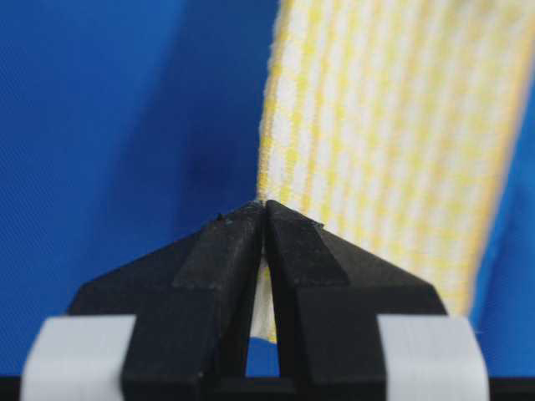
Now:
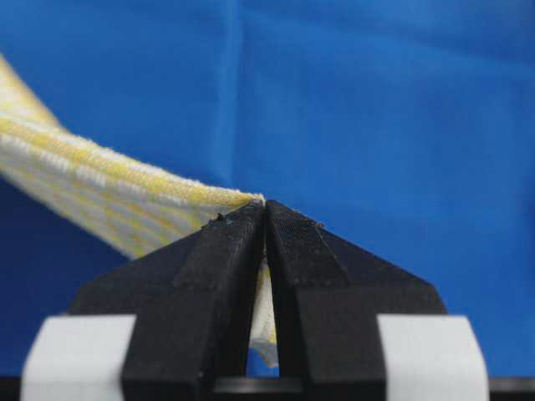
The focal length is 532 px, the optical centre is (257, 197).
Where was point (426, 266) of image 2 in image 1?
out of view
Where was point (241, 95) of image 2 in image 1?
out of view
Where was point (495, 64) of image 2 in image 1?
out of view
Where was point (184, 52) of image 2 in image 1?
out of view
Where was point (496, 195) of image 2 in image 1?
out of view
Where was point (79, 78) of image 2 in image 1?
out of view
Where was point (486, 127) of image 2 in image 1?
out of view
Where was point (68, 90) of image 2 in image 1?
out of view
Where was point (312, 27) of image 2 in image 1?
out of view
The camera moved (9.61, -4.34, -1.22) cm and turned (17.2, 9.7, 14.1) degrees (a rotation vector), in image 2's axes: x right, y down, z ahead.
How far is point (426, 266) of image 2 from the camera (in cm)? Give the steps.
Same point in image 1: out of view, so can't triangulate
Depth by eye ≈ 32.3 cm
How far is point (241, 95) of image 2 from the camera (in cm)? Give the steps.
Same point in image 1: out of view, so can't triangulate
Depth by eye ≈ 33.1 cm
